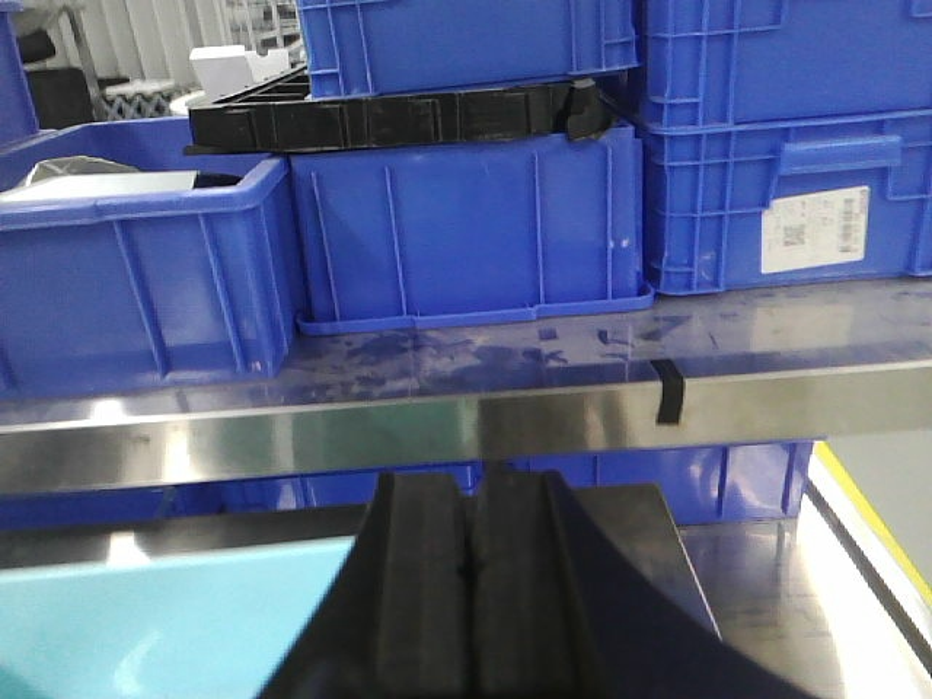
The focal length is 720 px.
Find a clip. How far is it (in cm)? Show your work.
Pixel: (584, 112)
Edges: (584, 81), (591, 137)
Apparent size = √((591 - 584)² + (137 - 81)²) = 56 px
Physical size ≈ 4.9 cm
Distance from the camera = focal length × physical size / apparent size = 720 × 4.9 / 56 = 63.0 cm
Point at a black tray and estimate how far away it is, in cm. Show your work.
Pixel: (395, 115)
Edges: (189, 111), (604, 106)
Apparent size = √((604 - 189)² + (111 - 106)²) = 415 px
Physical size ≈ 36.9 cm
Distance from the camera = focal length × physical size / apparent size = 720 × 36.9 / 415 = 64.0 cm
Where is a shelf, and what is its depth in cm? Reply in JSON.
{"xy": [366, 428], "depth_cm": 55.7}
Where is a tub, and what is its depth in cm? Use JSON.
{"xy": [147, 634], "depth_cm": 42.2}
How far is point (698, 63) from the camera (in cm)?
63.0
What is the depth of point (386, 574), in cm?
9.1
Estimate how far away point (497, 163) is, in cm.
65.9
